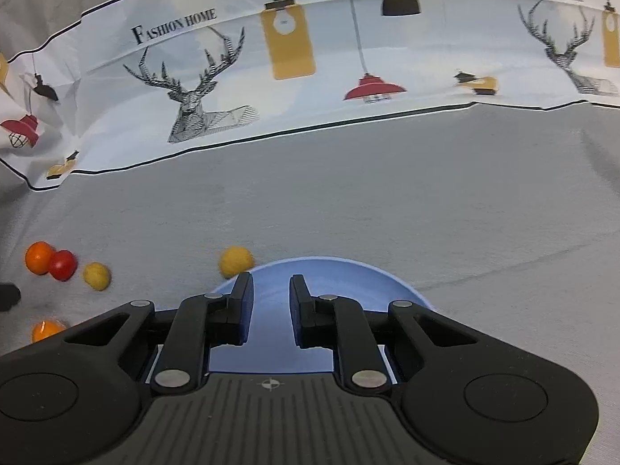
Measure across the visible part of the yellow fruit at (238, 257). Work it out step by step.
Actual span ~ 3.0 cm
Edges: (218, 268), (250, 252)
Span in pixels = sqrt((250 - 218)**2 + (268 - 252)**2) = 36 px
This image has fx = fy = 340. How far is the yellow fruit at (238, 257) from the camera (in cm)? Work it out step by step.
Depth = focal length * actual span / span in pixels = 340 * 3.0 / 36 = 28.3 cm
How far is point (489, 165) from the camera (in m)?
0.280
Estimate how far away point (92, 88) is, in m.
0.471
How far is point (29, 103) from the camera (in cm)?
40.5
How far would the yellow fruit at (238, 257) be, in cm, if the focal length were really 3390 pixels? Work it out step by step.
Depth = focal length * actual span / span in pixels = 3390 * 3.0 / 36 = 282.5 cm
